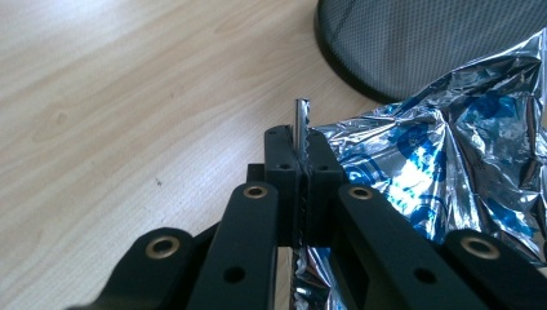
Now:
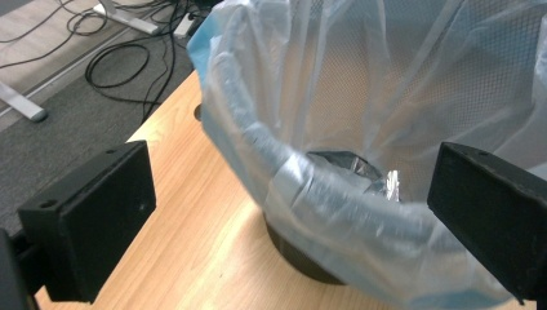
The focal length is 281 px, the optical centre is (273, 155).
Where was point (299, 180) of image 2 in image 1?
out of view
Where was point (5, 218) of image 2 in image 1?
out of view
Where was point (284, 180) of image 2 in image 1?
out of view
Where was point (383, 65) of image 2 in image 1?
out of view
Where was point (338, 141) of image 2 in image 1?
out of view
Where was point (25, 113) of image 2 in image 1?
out of view
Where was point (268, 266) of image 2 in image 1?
[306, 61]
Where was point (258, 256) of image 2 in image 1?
[296, 48]
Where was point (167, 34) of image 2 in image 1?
out of view
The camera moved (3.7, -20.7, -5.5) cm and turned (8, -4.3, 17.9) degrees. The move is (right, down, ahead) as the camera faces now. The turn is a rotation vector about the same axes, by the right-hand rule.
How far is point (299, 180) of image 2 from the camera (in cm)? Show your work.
Match in image 1: out of view, so can't triangulate
Depth by eye ≈ 11.6 cm
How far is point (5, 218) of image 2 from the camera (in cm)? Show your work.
Match in image 1: out of view, so can't triangulate
Depth by eye ≈ 102.9 cm
